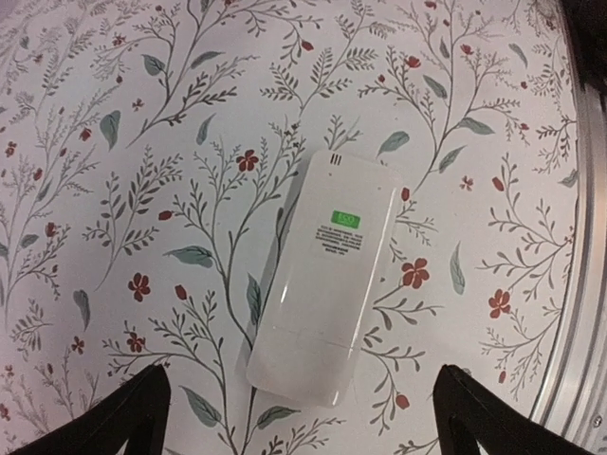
the surface at (144, 44) depth value - 22.4 centimeters
closest to lens, the surface at (211, 21) or the surface at (362, 380) - the surface at (362, 380)
the surface at (316, 66) z distance from camera - 21.2 centimeters
the surface at (505, 230) depth from viewpoint - 18.4 centimeters
the surface at (478, 216) depth - 18.7 centimeters
Distance (the surface at (478, 216), the surface at (316, 66)) - 15.0 centimeters
the surface at (27, 271) range from camera - 18.6 centimeters
